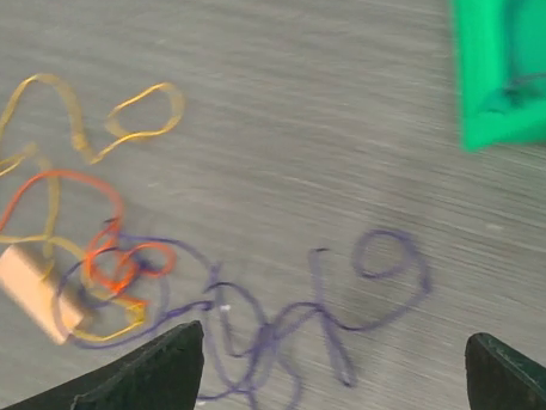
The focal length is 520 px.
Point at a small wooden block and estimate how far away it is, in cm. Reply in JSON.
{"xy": [17, 271], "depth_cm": 34.4}
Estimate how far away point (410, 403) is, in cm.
30.7
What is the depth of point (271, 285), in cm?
32.5
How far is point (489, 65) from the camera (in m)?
0.26
